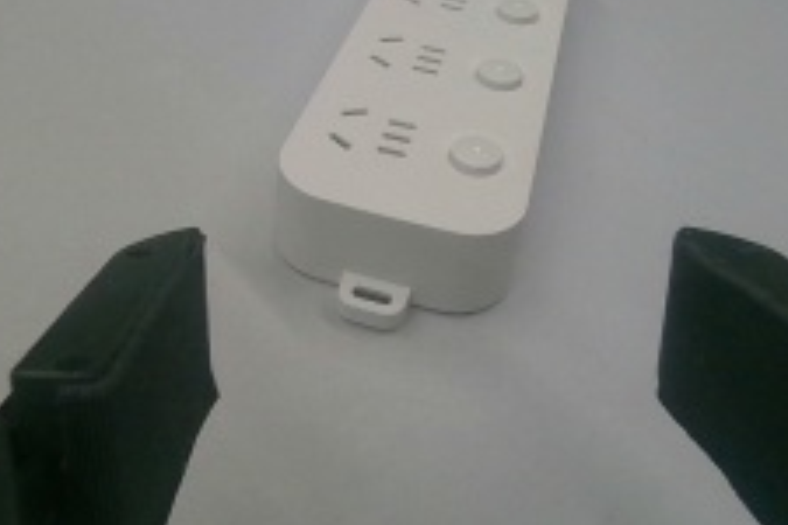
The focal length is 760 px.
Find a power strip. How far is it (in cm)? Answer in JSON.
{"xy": [418, 134], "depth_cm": 21.0}
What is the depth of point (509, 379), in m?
0.193
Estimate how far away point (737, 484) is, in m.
0.085
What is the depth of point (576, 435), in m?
0.184
